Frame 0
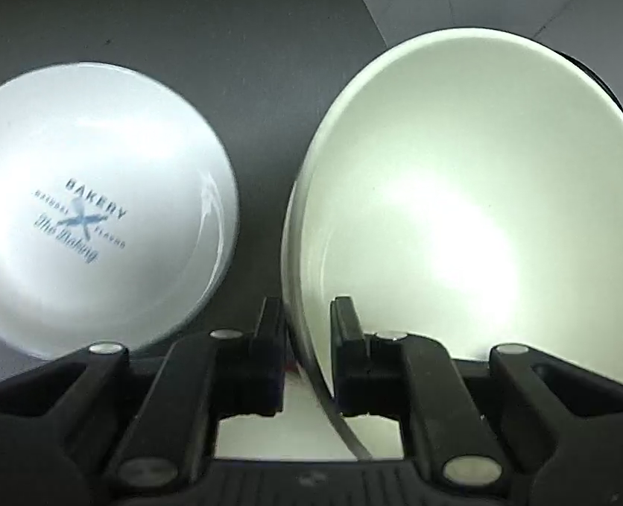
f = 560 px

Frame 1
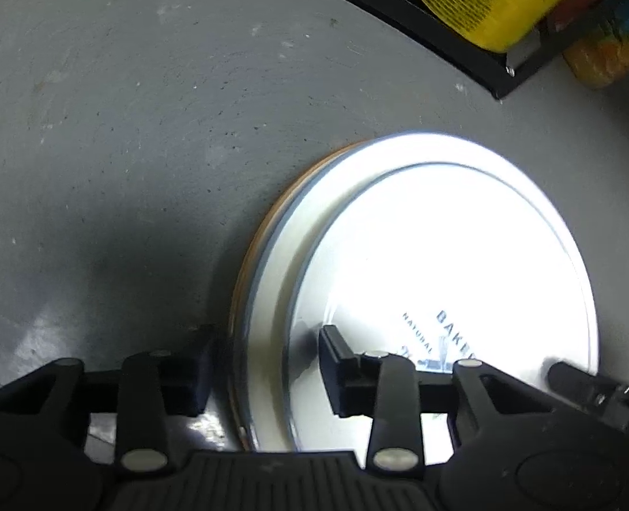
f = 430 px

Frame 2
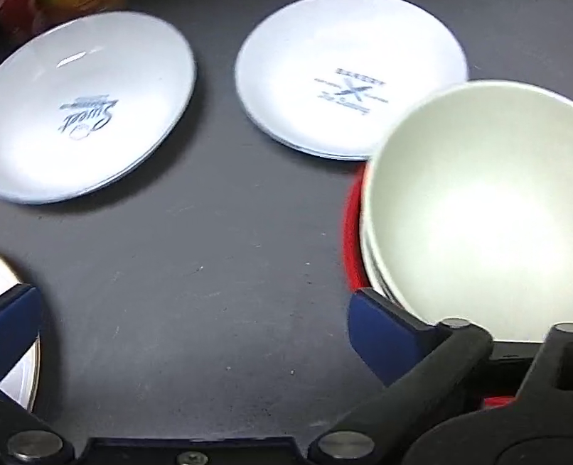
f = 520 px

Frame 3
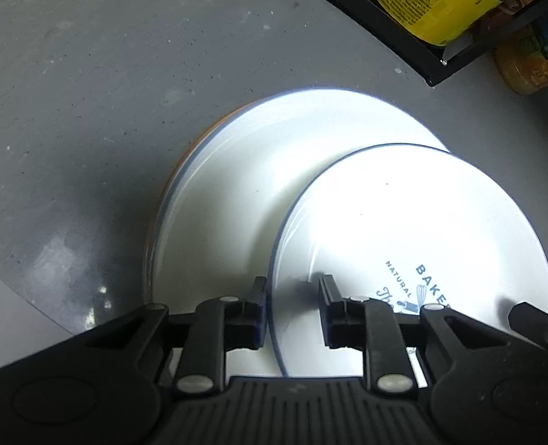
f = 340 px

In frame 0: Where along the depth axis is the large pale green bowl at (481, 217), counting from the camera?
The distance between the lens and the large pale green bowl at (481, 217) is 21.1 cm.
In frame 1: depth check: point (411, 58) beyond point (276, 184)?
Yes.
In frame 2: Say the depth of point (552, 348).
The z-distance from the camera to point (552, 348) is 8.5 cm.
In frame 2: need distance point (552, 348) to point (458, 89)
Straight-line distance, point (552, 348) to point (458, 89): 20.0 cm.
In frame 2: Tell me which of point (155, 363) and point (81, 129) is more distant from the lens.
Comparing point (81, 129) and point (155, 363), the more distant object is point (81, 129).
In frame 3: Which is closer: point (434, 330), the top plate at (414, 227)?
Measured from the camera, the closer of point (434, 330) and the top plate at (414, 227) is point (434, 330).
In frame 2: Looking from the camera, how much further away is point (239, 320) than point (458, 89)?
The difference in camera distance, point (239, 320) minus point (458, 89), is 6.4 cm.
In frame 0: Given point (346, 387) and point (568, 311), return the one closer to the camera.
Of point (568, 311) and point (346, 387), the one nearer the lens is point (346, 387).
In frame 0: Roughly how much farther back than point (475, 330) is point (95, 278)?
Relative to point (475, 330), point (95, 278) is further back by 8.0 cm.
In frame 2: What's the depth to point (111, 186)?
Point (111, 186) sits 37.7 cm from the camera.
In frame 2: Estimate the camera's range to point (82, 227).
The camera depth at point (82, 227) is 36.3 cm.
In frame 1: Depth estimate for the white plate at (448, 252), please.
The white plate at (448, 252) sits 18.4 cm from the camera.
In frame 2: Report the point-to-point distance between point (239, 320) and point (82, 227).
Point (239, 320) and point (82, 227) are 13.8 cm apart.
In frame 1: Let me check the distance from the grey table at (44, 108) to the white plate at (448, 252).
The white plate at (448, 252) lies at a distance from the grey table at (44, 108) of about 20.2 cm.
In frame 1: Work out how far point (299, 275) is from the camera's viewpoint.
The camera sees point (299, 275) at a depth of 15.1 cm.
